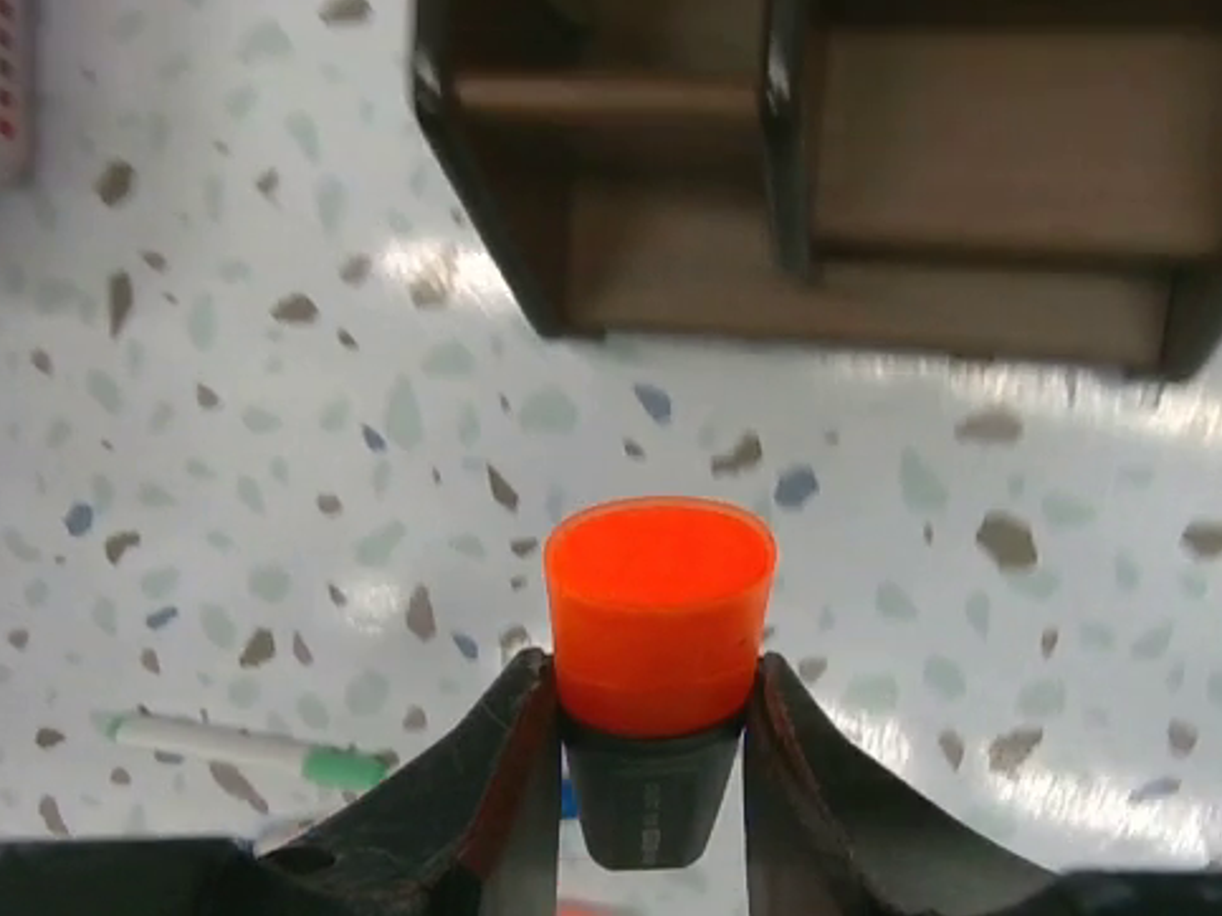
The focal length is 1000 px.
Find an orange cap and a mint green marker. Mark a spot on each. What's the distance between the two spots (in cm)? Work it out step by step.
Orange cap: pixel (656, 580), depth ≈ 12.1 cm
Mint green marker: pixel (325, 765), depth ≈ 39.4 cm
Offset in the image plane ≈ 15.6 cm
Depth offset = 39.4 - 12.1 = 27.3 cm
Total distance = √(offset in the image plane² + depth offset²) = √(15.6² + 27.3²) = 31.4 cm
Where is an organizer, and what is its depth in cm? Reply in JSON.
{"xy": [960, 142], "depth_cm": 23.1}
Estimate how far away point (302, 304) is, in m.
0.37
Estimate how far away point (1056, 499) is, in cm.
31.9
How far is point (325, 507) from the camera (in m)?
0.38
